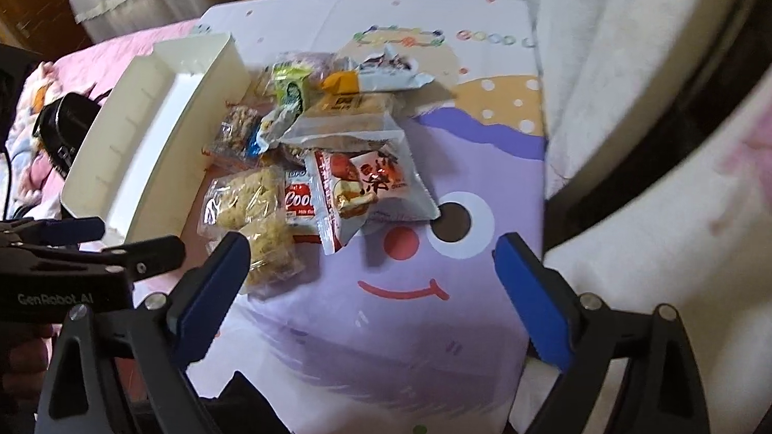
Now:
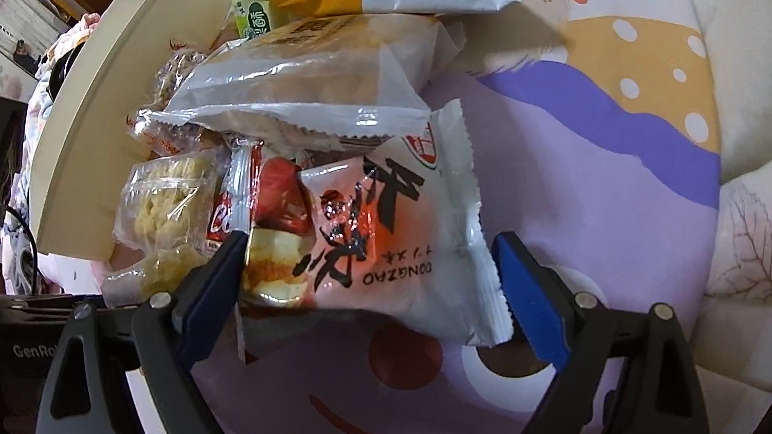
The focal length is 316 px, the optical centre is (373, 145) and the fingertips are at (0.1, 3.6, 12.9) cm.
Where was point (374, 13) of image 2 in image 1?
[366, 93]
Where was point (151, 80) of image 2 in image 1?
[216, 126]
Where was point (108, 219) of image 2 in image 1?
[177, 225]
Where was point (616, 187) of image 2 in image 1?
[481, 157]
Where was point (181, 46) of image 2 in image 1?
[235, 104]
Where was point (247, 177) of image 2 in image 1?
[315, 166]
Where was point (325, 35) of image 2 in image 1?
[356, 106]
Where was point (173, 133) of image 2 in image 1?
[241, 159]
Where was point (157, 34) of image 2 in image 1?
[213, 96]
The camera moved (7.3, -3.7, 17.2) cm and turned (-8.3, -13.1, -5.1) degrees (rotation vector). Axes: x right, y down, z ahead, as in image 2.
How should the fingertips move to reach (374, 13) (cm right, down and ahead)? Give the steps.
Same point in image 1: (366, 93)
Lens distortion: small
With the camera's turn undone = (366, 93) rotated by (8.3, 13.1, 5.1) degrees = (447, 45)
Parallax in x = 447 - 374 = 73 px
Pixels from centre = 447 - 373 = 74 px
Depth = (focal length * move right - pixels from centre * move ahead) / parallax = (316 * 7.3 - 74 * 17.2) / 73 = (2306.8 - 1272.8) / 73 = 1034 / 73 = 14.2 cm
Right of the camera ~ 0.0 cm
Down from the camera ~ -6.3 cm
From the fingertips = (right, down, depth) - fingertips = (0.0, -6.3, 14.2) - (0.1, 3.6, 12.9) = (-0.1, -9.9, 1.3) cm
Would closing now pinch that exact spot? no
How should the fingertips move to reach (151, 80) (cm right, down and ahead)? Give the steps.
Same point in image 1: (216, 126)
Lens distortion: too large to triangulate
Estimated depth ~ 21.6 cm
Right of the camera ~ -18.8 cm
Down from the camera ~ -5.5 cm
From the fingertips = (right, down, depth) - fingertips = (-18.8, -5.5, 21.6) - (0.1, 3.6, 12.9) = (-18.9, -9.1, 8.7) cm
Would closing now pinch that exact spot? no
